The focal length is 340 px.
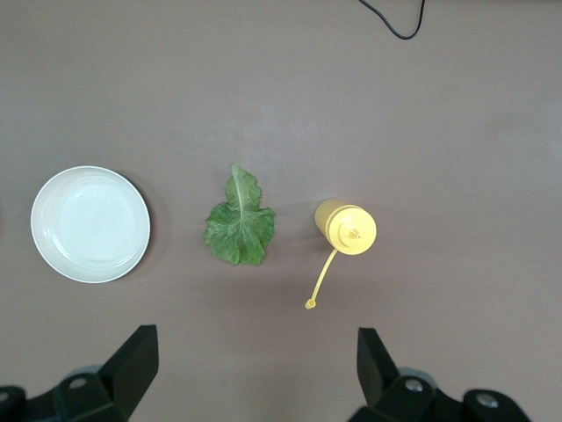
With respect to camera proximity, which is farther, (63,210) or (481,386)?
(481,386)

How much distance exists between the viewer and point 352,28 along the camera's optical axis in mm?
568

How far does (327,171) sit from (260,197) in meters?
0.124

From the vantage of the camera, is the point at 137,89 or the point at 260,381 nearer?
the point at 137,89

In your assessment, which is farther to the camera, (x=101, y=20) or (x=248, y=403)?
(x=248, y=403)

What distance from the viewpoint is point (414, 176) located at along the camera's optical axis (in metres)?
0.594

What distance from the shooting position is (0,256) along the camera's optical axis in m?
0.592

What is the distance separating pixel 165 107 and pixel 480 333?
0.696 meters

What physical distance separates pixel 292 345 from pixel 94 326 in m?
0.360

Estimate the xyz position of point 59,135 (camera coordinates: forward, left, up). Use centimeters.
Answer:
(57.5, 38.2, 13.1)

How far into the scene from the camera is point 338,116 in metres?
0.582

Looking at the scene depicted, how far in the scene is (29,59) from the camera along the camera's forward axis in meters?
0.563

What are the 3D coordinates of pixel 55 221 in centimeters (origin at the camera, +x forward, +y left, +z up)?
(57.8, 39.0, -1.6)

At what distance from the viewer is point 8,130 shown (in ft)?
1.878

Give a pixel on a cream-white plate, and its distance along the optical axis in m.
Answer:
[90, 224], 0.585 m

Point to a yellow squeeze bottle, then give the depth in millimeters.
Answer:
[349, 229], 421 millimeters

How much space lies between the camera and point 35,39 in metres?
0.560

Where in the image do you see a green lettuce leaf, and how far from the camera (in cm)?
[239,224], 58.1 cm

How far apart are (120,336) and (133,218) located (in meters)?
0.218

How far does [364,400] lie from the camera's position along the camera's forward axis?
0.632 metres
